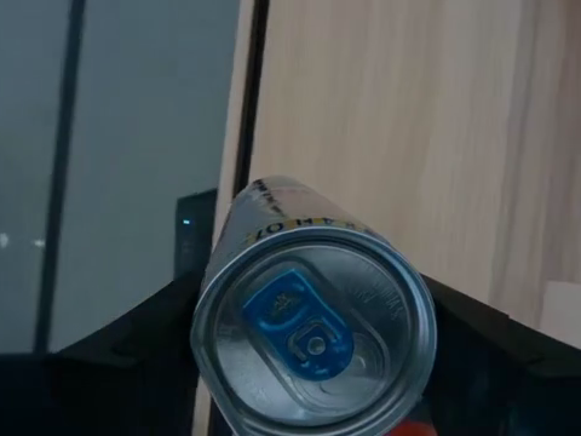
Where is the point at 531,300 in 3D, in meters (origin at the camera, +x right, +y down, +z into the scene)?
(0.197, 0.068, 0.324)

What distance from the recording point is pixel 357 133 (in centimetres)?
31.5

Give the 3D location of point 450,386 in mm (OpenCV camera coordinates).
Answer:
(33, 34, 80)

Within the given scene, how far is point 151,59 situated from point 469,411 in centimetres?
152.6

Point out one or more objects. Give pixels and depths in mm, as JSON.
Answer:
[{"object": "slim silver-and-blue can", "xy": [310, 327], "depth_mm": 80}]

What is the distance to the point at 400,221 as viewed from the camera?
30.5 cm

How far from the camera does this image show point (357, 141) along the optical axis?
315 mm

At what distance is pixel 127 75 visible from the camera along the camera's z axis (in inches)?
54.87

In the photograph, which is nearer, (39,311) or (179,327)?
(179,327)

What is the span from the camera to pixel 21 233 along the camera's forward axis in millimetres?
1455

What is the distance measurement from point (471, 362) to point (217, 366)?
50mm

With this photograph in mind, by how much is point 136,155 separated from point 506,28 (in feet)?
4.201

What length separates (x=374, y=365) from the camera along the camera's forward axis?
8.3 centimetres

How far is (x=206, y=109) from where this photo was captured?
1.310m

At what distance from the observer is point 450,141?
0.984 feet

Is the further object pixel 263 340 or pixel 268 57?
pixel 268 57

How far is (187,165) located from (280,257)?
1295mm

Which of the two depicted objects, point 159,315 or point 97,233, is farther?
point 97,233
